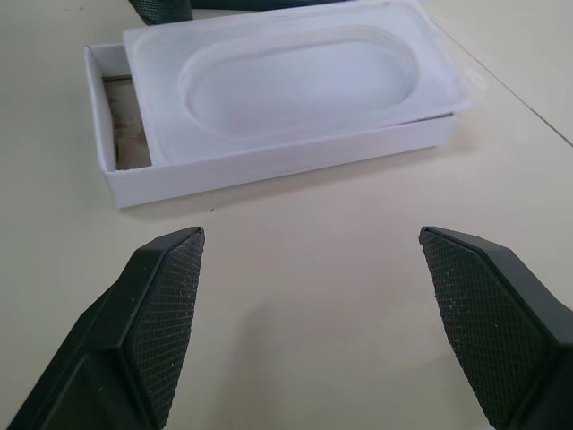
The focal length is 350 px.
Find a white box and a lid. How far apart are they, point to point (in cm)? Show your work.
White box: at (134, 187), depth ≈ 15.1 cm
Lid: at (249, 82), depth ≈ 18.8 cm
Offset in the image plane ≈ 7.4 cm
Depth offset = 18.8 - 15.1 = 3.7 cm
Distance = sqrt(offset in the image plane^2 + depth offset^2) = sqrt(7.4^2 + 3.7^2) = 8.3 cm
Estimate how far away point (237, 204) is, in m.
0.169
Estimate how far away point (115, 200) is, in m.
0.164
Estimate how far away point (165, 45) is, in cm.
18.5
